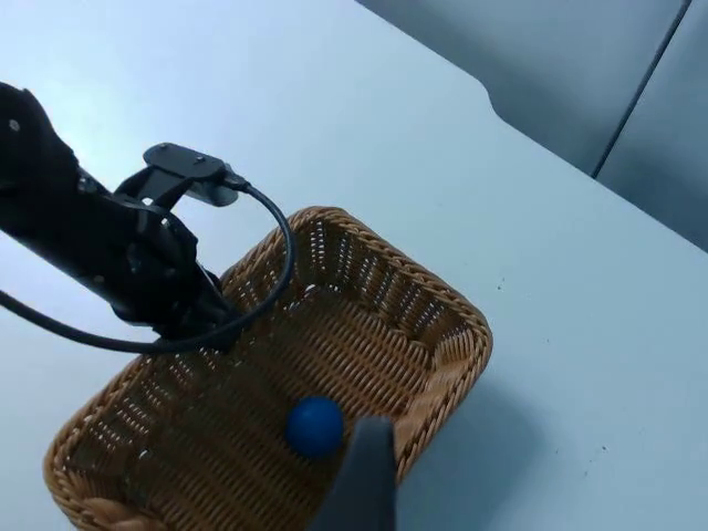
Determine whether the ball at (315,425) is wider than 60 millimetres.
Nope

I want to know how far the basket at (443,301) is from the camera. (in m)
Estimated at 0.527 metres.

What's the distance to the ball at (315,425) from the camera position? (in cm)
Approximately 48.9 centimetres.

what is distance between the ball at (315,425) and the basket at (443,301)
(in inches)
Just about 5.4 inches.

